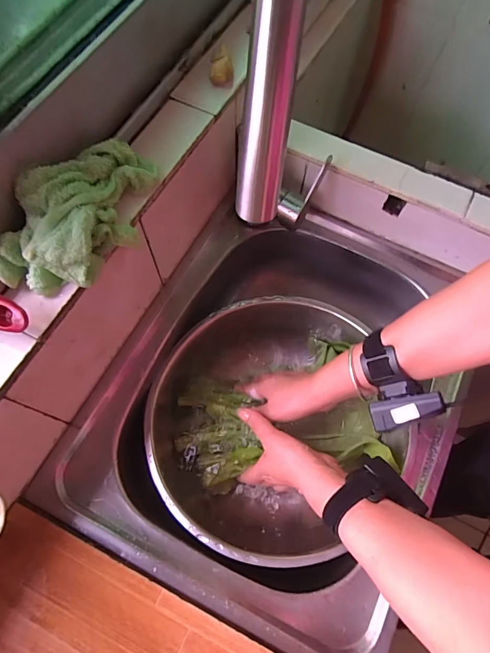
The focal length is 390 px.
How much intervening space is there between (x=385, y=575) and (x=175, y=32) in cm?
57.8

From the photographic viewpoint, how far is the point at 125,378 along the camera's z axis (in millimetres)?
488

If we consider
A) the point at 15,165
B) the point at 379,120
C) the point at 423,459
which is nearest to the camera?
the point at 15,165

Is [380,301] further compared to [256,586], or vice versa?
[380,301]

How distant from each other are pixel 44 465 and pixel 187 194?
37.2cm

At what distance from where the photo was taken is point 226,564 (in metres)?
0.40

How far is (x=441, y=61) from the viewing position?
840 mm

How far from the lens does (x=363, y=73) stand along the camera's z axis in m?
0.93

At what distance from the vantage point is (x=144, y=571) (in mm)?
381

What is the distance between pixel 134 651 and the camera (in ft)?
1.16

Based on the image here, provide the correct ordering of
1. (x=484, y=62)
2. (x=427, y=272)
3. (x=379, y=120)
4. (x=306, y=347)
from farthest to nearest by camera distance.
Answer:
(x=379, y=120) > (x=484, y=62) > (x=306, y=347) > (x=427, y=272)

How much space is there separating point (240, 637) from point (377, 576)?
0.559 feet

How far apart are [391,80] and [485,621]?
103.0cm

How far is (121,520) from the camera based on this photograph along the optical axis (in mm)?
406

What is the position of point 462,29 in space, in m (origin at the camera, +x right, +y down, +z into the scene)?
(0.426, -0.575, 0.776)

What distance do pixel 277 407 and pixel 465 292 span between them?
23.7 cm

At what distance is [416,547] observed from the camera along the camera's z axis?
26.7 cm

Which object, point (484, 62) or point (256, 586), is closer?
point (256, 586)

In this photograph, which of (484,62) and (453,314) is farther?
(484,62)

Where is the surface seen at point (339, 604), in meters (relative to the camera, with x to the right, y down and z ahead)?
(0.098, 0.286, 0.382)

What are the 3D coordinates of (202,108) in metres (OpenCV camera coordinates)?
(-0.046, -0.240, 0.447)

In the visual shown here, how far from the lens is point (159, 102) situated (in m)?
0.44

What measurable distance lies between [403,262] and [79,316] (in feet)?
1.38
